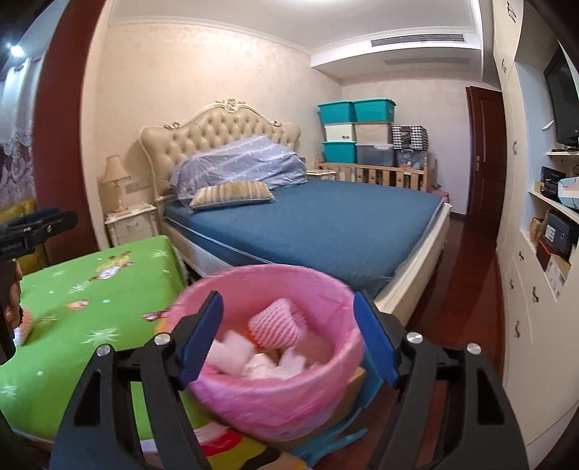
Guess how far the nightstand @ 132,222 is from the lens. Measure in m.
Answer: 1.482
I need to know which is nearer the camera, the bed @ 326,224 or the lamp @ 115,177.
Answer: bed
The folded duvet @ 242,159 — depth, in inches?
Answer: 72.9
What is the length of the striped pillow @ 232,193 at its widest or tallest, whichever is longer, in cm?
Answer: 53.1
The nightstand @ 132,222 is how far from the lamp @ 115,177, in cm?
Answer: 44.8
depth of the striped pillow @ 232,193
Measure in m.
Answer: 1.386
